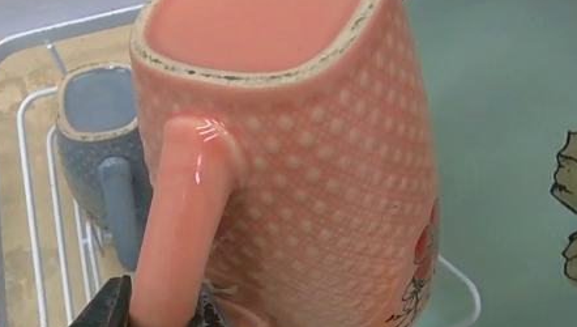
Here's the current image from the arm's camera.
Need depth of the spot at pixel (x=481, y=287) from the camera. 10.2 inches.
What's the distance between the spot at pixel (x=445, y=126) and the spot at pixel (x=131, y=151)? 5.6 inches.
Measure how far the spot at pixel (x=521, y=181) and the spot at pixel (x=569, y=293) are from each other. 1.8 inches.
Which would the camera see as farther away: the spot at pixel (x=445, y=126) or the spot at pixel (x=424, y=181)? The spot at pixel (x=445, y=126).
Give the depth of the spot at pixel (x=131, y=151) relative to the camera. 9.9 inches.
